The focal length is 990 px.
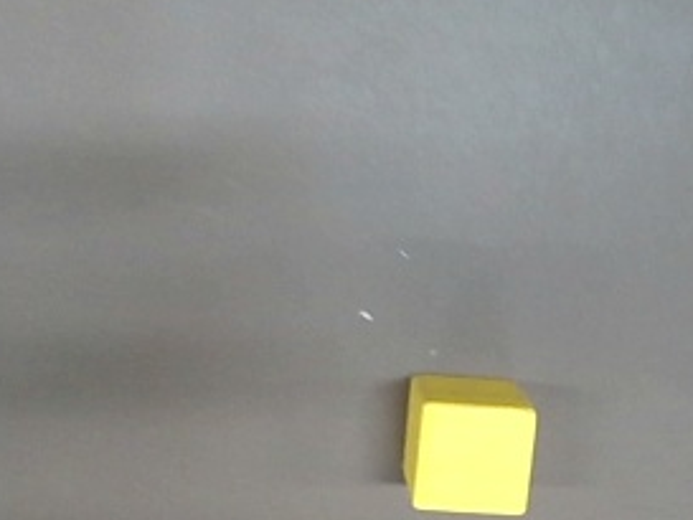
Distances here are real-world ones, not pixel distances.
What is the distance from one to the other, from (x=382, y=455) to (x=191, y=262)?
0.13 meters

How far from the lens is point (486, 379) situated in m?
0.46

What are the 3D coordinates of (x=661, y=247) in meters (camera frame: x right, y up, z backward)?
(0.144, 0.006, -0.453)

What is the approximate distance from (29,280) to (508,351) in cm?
22.4

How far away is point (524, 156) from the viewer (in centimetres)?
44.4

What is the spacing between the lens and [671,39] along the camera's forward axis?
1.432 ft

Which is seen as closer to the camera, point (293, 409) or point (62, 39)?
point (62, 39)

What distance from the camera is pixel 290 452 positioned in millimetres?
465

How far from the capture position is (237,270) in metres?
0.45

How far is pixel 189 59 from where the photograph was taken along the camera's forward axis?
1.415ft

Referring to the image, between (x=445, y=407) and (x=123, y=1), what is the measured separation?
0.22m

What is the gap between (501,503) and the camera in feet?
1.38

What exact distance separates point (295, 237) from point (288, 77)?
0.07 meters

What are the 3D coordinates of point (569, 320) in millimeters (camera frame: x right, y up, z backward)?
(103, -28, -458)

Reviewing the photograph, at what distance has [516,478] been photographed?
41.8 centimetres

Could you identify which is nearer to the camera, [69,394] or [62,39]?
[62,39]

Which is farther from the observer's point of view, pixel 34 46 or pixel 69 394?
pixel 69 394

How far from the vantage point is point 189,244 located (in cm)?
44.6

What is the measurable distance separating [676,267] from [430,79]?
14.3 centimetres

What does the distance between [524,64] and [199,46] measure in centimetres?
14.3

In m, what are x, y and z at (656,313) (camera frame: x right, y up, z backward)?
(0.143, -0.025, -0.459)
